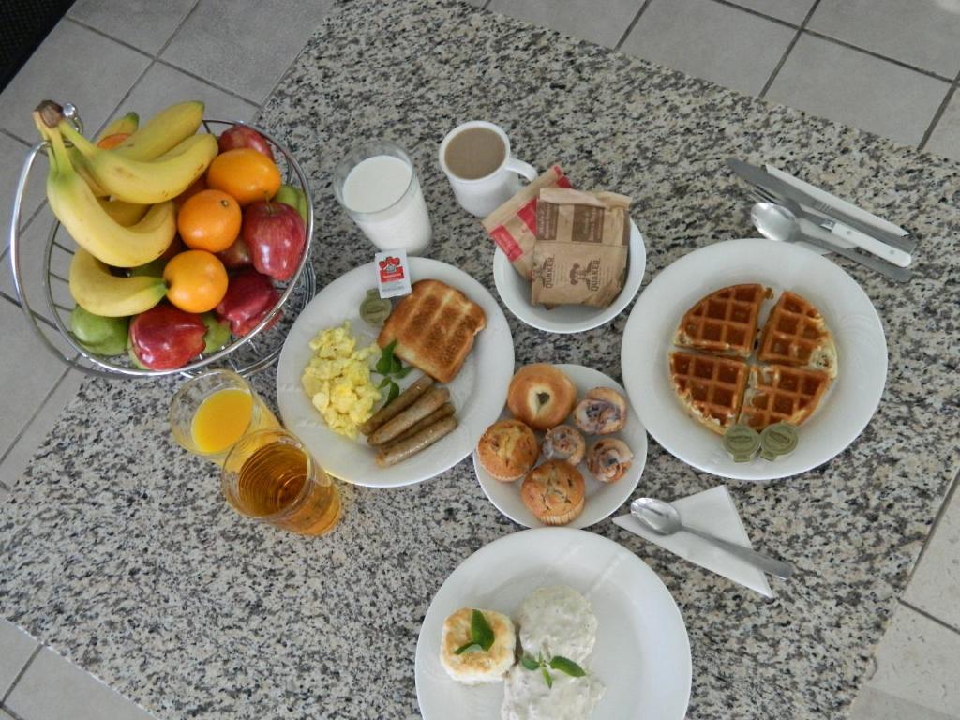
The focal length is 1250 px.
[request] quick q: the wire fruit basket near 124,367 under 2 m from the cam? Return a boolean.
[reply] True
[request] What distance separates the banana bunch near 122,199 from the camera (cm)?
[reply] 116.5 cm.
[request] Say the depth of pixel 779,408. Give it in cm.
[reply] 117.7 cm.
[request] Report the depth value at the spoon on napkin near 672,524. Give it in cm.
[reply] 118.1 cm.
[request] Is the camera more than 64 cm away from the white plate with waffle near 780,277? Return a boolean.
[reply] True
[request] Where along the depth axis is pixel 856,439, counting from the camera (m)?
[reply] 1.188 m.
